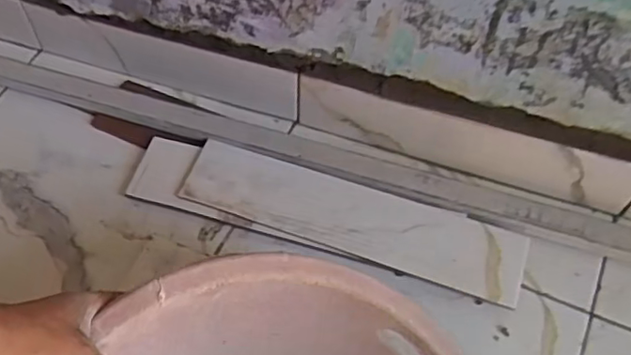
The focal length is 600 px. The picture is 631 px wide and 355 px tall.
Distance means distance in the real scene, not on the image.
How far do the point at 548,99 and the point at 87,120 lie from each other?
1.912ft

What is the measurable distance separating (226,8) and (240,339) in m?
0.38

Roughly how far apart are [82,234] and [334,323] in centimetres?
35.3

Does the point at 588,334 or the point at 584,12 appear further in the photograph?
the point at 588,334

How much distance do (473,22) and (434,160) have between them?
0.21 m

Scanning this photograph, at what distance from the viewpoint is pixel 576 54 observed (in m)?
0.58

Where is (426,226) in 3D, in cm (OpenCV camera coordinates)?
(12.6, 5.7, 70.2)

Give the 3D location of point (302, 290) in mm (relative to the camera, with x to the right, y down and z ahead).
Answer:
(-11, 98, 518)

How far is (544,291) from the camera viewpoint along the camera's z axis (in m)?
0.69

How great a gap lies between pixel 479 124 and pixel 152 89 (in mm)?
443

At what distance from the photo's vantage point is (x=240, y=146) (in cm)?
76.1

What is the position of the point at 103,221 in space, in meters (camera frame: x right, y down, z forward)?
(-0.262, 0.054, 0.720)

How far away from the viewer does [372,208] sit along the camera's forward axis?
716 millimetres

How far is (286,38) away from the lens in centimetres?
70.1

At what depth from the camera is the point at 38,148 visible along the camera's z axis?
781mm

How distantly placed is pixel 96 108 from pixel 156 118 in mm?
93

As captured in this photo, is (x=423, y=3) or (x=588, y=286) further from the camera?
(x=588, y=286)

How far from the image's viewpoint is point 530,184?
0.74 m

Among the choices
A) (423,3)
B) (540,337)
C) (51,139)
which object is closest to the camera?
(423,3)

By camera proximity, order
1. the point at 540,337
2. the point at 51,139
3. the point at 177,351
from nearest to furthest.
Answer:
the point at 177,351 → the point at 540,337 → the point at 51,139

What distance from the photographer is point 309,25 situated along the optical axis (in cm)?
67.4

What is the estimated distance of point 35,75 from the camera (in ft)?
2.73

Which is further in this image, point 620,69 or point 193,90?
point 193,90
